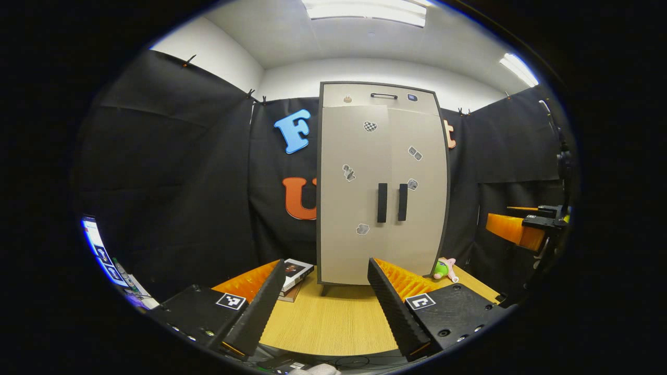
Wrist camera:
Question: what depth is point (229, 255) at
A rough figure will do.
Answer: Around 0.76 m.

Question: Find the depth of point (464, 223). A rough figure will do.
Answer: Around 0.98 m.

Question: How far is point (458, 274) from the pale grey shoe cabinet @ (365, 157)? A rough figure will do.
Answer: Around 0.92 m.

Question: So how far away from us is the pale grey shoe cabinet @ (365, 157) in this picture? A rough figure will do.
Answer: Around 0.49 m.

Question: Camera distance of point (458, 274)? A rough figure will do.
Answer: Around 0.63 m.

Question: I need the actual distance from point (291, 234) to point (464, 223), not the on-screen one. A rough figure will do.
Answer: Around 1.30 m.

